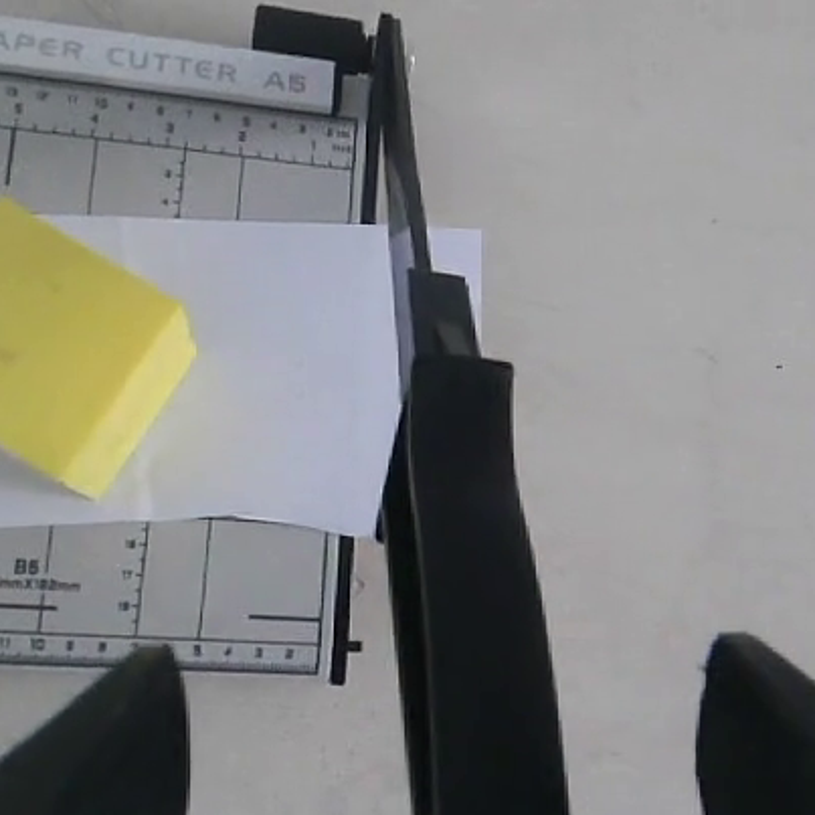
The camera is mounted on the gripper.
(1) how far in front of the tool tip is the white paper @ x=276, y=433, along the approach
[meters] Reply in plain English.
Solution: The forward offset of the white paper @ x=276, y=433 from the gripper's fingertips along the approach axis is 0.221 meters.
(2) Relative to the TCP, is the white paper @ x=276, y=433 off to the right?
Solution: No
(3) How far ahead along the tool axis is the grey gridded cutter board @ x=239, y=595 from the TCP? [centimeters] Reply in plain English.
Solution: Moving straight along its axis, the tool tip reaches the level of the grey gridded cutter board @ x=239, y=595 after 19.3 centimeters.
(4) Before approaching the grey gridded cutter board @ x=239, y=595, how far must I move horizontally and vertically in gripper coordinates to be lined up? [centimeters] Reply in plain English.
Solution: The sideways and vertical offset from the gripper's axis to the grey gridded cutter board @ x=239, y=595 is 6.6 centimeters to the left and 9.2 centimeters down.
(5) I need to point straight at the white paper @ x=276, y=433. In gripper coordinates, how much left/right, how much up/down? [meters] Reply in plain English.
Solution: In gripper coordinates, pointing the fingers straight at the white paper @ x=276, y=433 calls for a shift of 0.055 meters to the left and 0.045 meters down.
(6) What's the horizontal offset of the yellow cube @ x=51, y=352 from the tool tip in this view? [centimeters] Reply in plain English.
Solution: The lateral shift required before the jaws line up with the yellow cube @ x=51, y=352 is 10.7 centimeters to the left.
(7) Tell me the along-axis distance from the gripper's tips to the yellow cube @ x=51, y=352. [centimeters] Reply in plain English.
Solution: The fingertips would draw even with the yellow cube @ x=51, y=352 after a forward move of 16.8 centimeters.
